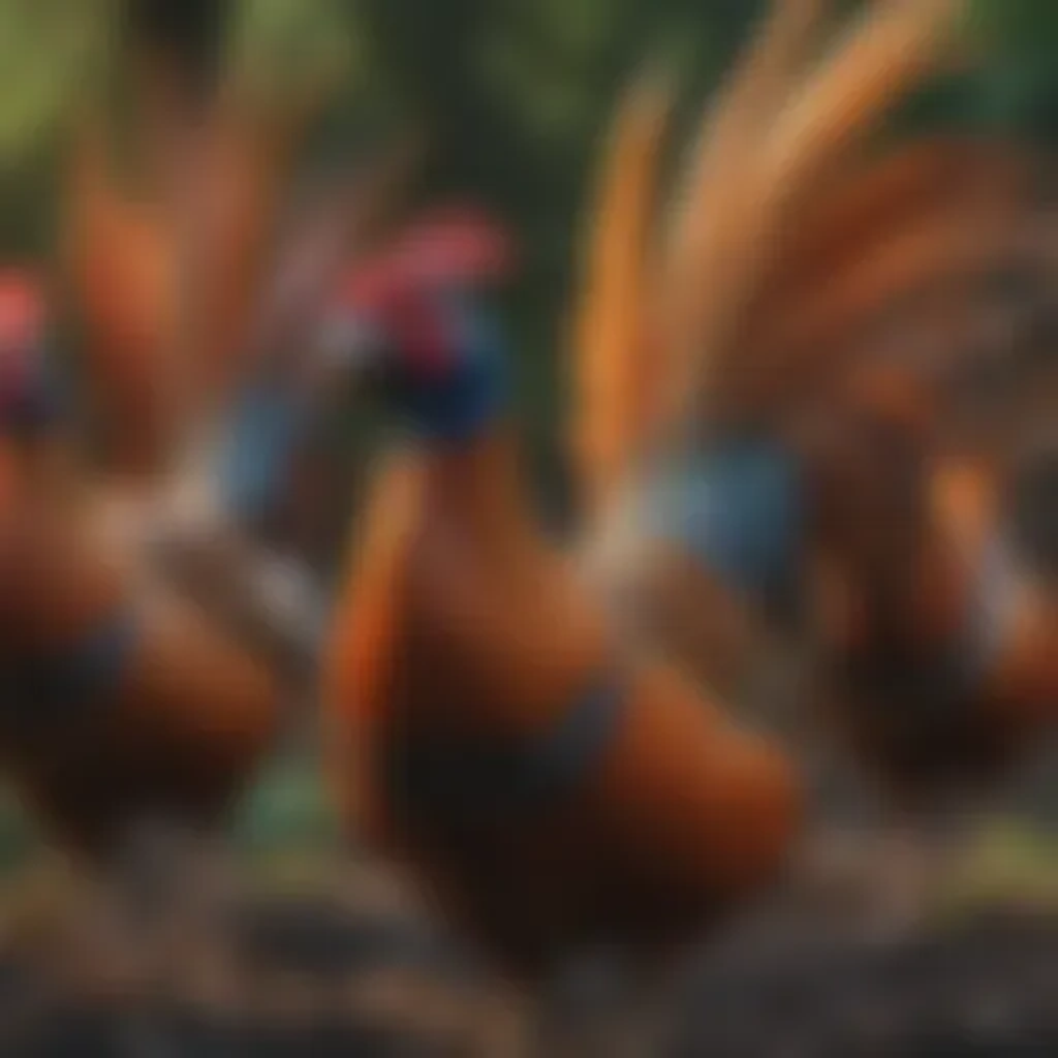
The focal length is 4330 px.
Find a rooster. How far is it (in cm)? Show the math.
Location: (517, 680)
Edges: (344, 296), (641, 947)
Apparent size = √((641 - 344)² + (947 - 296)²) = 716 px
Physical size ≈ 36.0 cm
Distance = focal length × physical size / apparent size = 4330 × 36.0 / 716 = 217.7 cm
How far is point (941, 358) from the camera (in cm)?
223.6
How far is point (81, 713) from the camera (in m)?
2.296
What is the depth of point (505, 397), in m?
2.162
